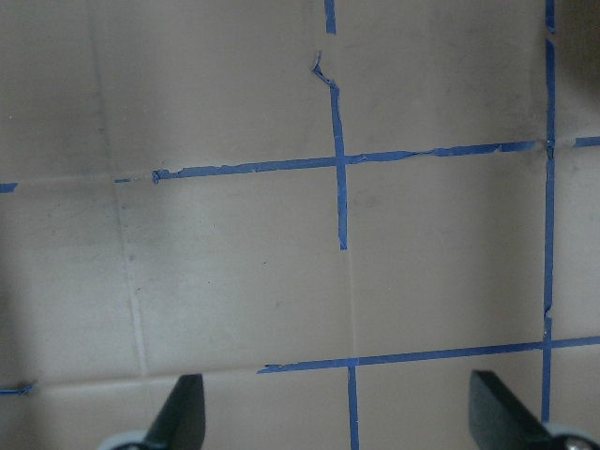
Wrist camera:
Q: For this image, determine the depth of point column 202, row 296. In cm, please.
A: Around 50.1 cm.
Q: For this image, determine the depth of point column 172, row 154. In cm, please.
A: Around 47.5 cm.
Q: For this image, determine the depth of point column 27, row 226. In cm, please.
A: Around 48.3 cm.
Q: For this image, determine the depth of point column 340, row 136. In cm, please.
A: Around 47.7 cm.
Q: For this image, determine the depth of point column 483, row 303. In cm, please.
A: Around 51.1 cm.
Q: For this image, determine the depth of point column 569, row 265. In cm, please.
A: Around 50.7 cm.
